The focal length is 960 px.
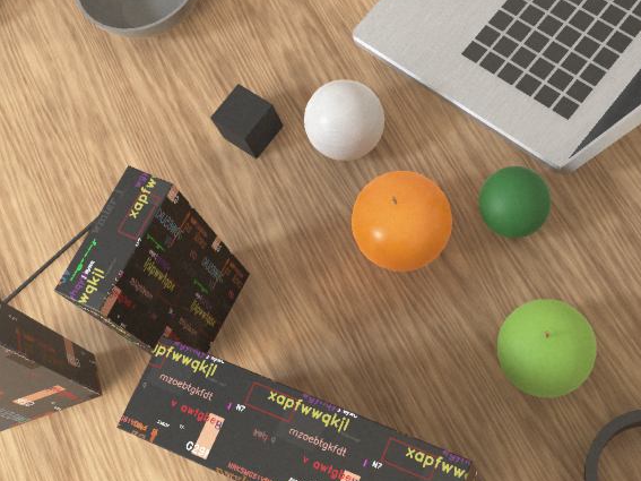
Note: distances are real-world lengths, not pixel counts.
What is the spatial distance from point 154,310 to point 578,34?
422 mm

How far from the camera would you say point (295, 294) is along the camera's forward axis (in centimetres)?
78.8

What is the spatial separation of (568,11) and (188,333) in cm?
41.8

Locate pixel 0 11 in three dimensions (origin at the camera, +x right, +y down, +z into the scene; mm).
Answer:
(-312, -223, 958)

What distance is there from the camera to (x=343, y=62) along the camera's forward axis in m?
0.858

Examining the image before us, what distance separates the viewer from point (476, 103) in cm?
80.2

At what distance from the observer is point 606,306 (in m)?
0.731

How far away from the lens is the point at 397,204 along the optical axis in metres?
0.718

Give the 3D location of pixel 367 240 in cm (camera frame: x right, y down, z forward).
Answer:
(3.6, 0.0, 72.9)

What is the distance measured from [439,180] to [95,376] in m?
0.323

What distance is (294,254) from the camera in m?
0.801

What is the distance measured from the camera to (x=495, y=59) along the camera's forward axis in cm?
81.3

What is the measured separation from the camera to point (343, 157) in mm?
789

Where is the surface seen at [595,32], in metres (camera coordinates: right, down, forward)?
(0.233, -0.176, 0.802)

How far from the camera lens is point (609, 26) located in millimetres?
801
